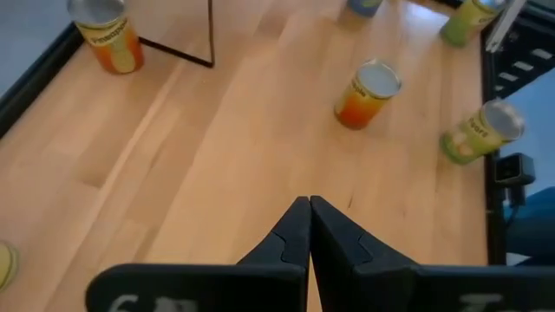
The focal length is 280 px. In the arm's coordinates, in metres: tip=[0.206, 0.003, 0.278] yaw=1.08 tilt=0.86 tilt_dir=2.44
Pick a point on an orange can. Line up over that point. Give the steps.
Orange can: pixel (375, 86)
Going straight down, the gripper lands at: (236, 275)
Gap right in the picture: about 0.164 m
Gap up in the picture: about 0.240 m
Picture right, in the arm's axes = (cos(yaw), sin(yaw)) = (cos(1.08), sin(1.08)) = (0.471, 0.882)
Picture up, in the arm's axes = (-sin(yaw), cos(yaw)) = (-0.882, 0.471)
Move = gap right * picture right + gap up * picture up = 0.164 * (0.471, 0.882) + 0.240 * (-0.882, 0.471) = (-0.134, 0.258) m
Target = tip + move = (0.206, 0.003) + (-0.134, 0.258) = (0.072, 0.261) m
Length of the move = sqrt((-0.134)^2 + 0.258^2) = 0.291 m
Lined up before the move (within 0.02 m)? 0.291 >= 0.02, so no
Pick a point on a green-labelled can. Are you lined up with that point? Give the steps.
Green-labelled can: pixel (494, 126)
Going straight down, the gripper lands at: (236, 275)
Gap right in the picture: about 0.347 m
Gap up in the picture: about 0.196 m
Picture right, in the arm's axes = (cos(yaw), sin(yaw)) = (cos(1.08), sin(1.08)) = (0.471, 0.882)
Picture up, in the arm's axes = (-sin(yaw), cos(yaw)) = (-0.882, 0.471)
Move = gap right * picture right + gap up * picture up = 0.347 * (0.471, 0.882) + 0.196 * (-0.882, 0.471) = (-0.009, 0.398) m
Target = tip + move = (0.206, 0.003) + (-0.009, 0.398) = (0.197, 0.401) m
Length of the move = sqrt((-0.009)^2 + 0.398^2) = 0.398 m
Lined up (within 0.02 m)? 0.398 >= 0.02, so no
